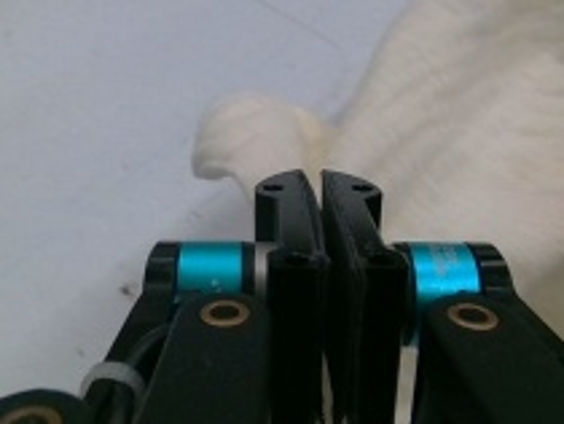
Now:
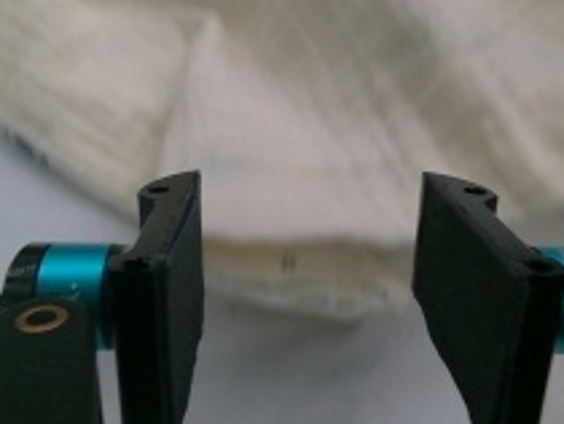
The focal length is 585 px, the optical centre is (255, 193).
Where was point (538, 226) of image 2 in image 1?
hidden
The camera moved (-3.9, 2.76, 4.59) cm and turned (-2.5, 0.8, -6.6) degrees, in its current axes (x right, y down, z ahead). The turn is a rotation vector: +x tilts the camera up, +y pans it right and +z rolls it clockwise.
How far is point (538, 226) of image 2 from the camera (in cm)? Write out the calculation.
Same point in image 1: hidden, so can't triangulate
Estimated depth ~ 17.7 cm
